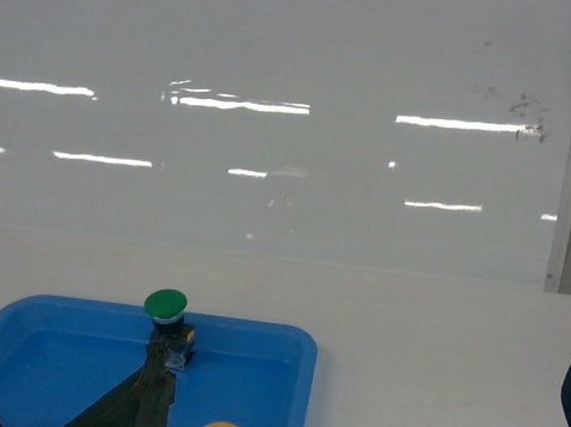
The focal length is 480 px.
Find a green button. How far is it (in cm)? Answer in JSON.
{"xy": [166, 303], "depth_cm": 43.3}
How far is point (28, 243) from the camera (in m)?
0.64
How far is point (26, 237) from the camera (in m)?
0.65
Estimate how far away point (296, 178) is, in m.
0.63
